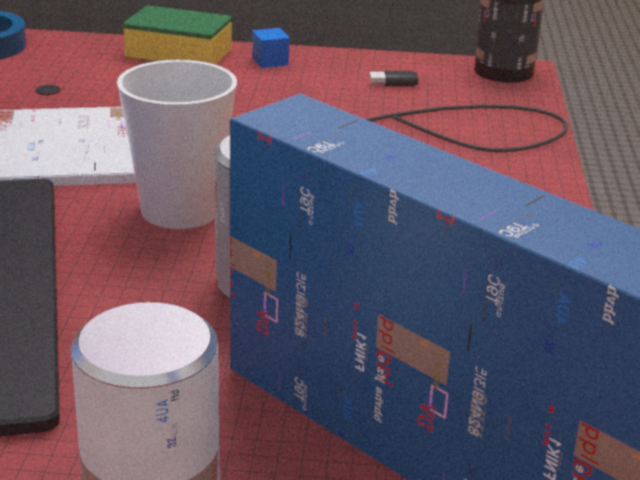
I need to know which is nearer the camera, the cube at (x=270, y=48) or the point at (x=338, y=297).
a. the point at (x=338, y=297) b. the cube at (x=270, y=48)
a.
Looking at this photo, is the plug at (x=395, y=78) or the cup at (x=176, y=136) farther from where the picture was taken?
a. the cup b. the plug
b.
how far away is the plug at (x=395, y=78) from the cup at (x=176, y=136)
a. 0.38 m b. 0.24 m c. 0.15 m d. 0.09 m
a.
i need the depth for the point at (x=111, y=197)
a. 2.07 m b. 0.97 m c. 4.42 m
b.
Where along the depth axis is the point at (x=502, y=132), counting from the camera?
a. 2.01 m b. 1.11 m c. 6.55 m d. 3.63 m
b.
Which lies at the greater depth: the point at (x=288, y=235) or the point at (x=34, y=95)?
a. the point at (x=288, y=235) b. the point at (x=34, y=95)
b.
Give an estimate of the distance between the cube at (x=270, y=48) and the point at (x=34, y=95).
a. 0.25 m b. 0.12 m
a.
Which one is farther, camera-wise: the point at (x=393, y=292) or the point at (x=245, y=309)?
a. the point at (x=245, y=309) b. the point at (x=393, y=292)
a.
